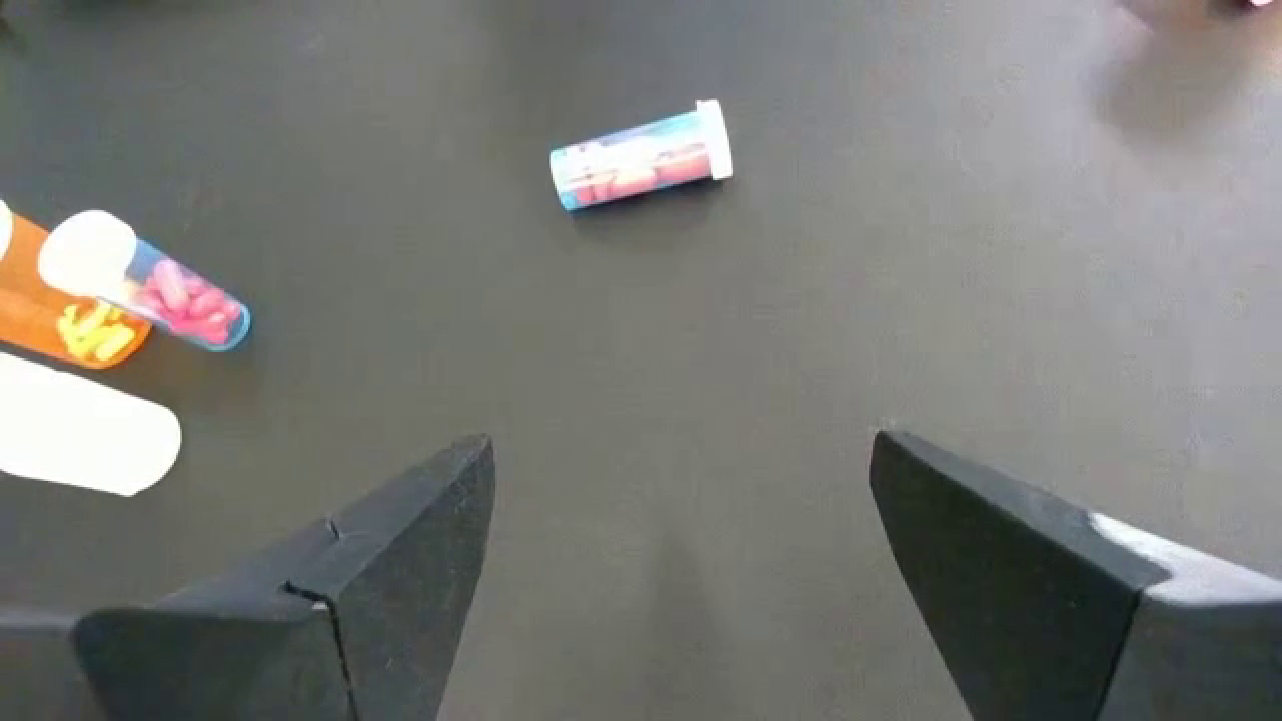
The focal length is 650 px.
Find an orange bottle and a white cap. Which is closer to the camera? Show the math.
Orange bottle: pixel (55, 323), depth ~ 23.7 cm
White cap: pixel (91, 247), depth ~ 20.0 cm
Depths: 20.0 < 23.7
Closer to the camera: white cap
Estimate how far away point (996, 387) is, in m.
0.20
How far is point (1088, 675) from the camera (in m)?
0.06
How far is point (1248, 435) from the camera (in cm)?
18.0
